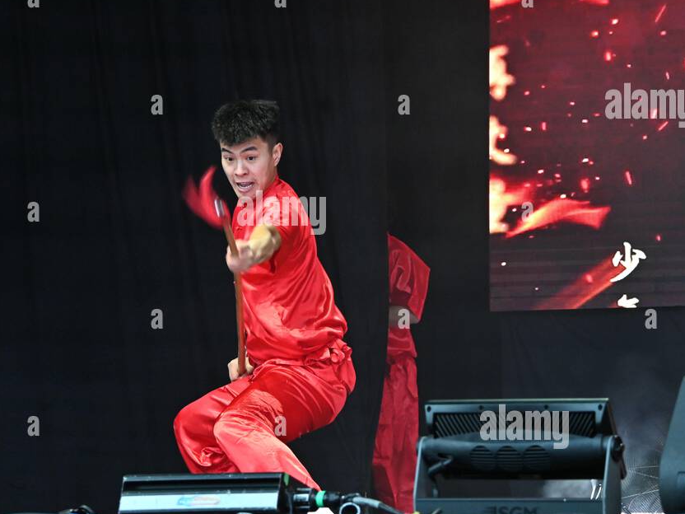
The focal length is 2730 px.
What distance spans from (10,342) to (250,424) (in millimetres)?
1366

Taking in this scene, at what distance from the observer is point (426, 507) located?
558 cm

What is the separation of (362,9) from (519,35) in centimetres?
66

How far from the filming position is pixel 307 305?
10594 mm

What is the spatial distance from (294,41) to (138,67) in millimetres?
646

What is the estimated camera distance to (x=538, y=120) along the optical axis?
1072cm

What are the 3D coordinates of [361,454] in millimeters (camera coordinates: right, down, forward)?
(75, 769, 10647)

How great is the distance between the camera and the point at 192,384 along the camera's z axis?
1082cm

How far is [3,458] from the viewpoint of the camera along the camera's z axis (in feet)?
35.1

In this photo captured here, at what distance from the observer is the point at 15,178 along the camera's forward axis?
11012mm

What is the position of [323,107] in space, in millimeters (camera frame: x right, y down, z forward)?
(-78, -603, 11008)

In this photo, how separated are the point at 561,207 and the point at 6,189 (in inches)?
88.4

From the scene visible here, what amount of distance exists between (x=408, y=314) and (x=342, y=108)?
0.88 m

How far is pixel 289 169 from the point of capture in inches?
433

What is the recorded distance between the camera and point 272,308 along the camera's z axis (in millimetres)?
10599

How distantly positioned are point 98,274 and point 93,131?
597 mm

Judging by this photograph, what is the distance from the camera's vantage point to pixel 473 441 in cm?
564

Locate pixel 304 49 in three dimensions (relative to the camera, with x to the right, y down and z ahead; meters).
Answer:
(-0.16, -0.84, 11.06)
